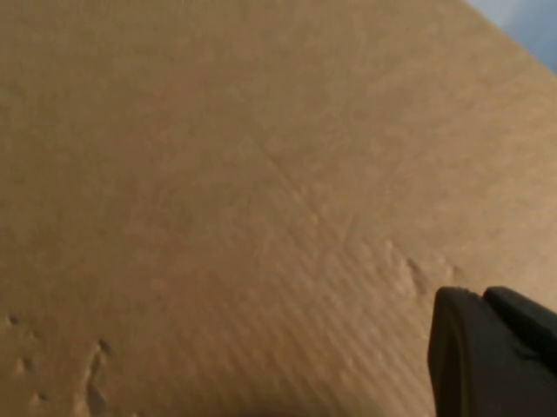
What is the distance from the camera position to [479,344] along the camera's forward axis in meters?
0.089

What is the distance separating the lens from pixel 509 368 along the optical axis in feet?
0.269

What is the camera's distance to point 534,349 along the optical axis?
8.9cm

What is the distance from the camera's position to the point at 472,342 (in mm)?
90

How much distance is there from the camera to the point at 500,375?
0.080m

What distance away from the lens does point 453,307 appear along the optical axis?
4.10 inches

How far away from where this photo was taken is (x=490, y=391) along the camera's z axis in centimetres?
7.5

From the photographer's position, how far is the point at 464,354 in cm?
8.7

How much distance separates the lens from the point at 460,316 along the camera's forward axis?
9.9 centimetres
